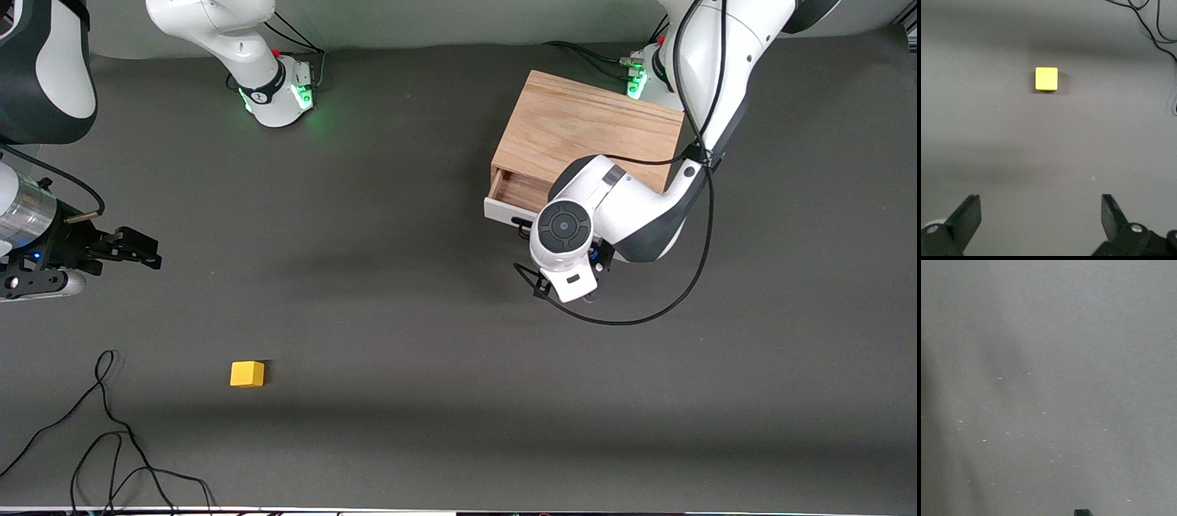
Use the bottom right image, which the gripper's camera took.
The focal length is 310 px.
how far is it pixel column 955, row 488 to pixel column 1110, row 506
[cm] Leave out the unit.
14.5
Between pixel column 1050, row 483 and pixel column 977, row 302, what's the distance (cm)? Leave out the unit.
17.6
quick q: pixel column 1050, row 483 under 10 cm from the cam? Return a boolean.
false
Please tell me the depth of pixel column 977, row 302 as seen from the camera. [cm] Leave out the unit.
27.6
